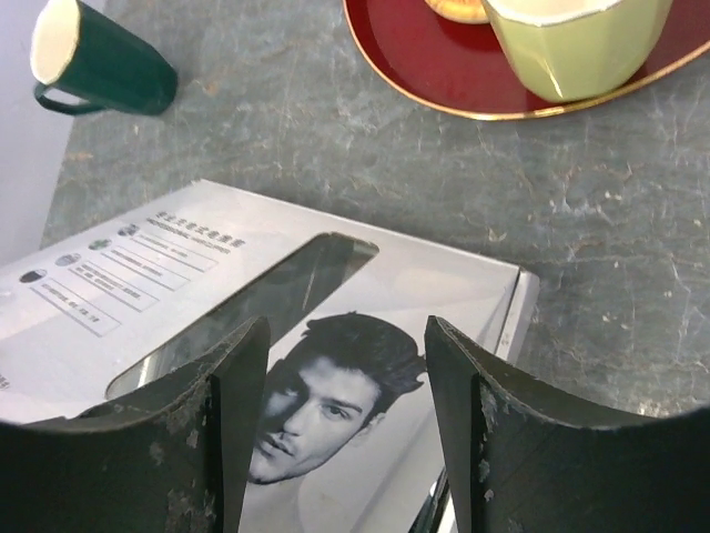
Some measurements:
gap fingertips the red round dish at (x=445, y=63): 24.8 cm
